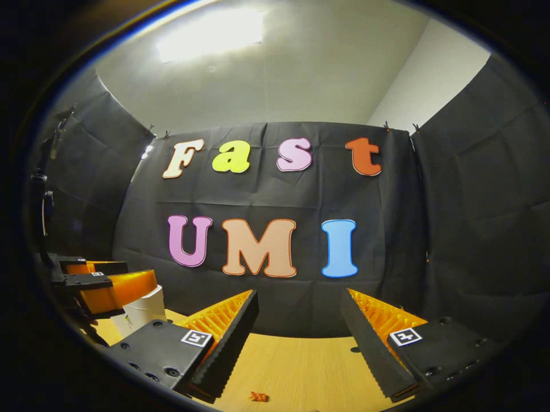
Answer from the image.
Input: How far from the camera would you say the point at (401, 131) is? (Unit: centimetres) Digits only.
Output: 97.5
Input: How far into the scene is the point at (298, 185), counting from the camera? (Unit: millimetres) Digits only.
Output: 901
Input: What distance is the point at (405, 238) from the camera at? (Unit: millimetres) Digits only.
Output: 715
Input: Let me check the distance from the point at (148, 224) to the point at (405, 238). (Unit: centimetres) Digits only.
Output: 141.6
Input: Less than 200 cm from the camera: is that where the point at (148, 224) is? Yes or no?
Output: Yes.
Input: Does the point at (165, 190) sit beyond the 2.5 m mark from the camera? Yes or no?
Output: No.
